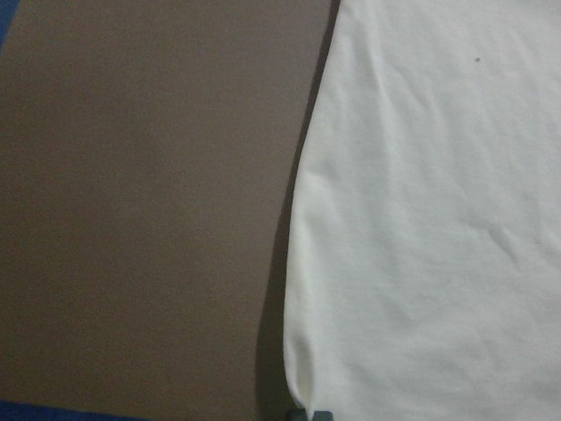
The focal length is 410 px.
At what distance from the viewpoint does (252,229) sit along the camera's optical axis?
16.8cm

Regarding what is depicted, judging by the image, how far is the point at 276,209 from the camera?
17.2cm

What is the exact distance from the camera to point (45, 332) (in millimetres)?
143

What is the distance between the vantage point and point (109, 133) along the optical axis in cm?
16.0

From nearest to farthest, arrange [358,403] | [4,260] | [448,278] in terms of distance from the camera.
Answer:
1. [4,260]
2. [358,403]
3. [448,278]

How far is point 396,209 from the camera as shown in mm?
185

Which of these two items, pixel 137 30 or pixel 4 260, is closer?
pixel 4 260

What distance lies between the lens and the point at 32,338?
0.142m

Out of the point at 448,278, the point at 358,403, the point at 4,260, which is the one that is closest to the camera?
the point at 4,260

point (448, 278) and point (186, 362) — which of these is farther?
point (448, 278)

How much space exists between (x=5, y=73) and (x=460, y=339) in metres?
0.213

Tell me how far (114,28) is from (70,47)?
0.019 metres

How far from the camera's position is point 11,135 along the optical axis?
0.497 feet

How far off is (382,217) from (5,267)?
0.146 meters

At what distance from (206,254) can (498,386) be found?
0.461 ft

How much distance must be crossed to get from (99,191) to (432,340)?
14.9 cm

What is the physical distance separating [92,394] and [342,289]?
0.100 m

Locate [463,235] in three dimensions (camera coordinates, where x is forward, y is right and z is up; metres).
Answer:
(0.192, 0.085, -0.012)

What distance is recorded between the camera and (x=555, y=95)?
222mm

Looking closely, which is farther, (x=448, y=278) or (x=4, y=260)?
(x=448, y=278)

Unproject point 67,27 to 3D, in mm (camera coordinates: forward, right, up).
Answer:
(164, -84, 73)

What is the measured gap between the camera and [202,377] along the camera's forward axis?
0.502ft

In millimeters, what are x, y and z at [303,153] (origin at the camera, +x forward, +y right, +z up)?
(179, 10, 24)
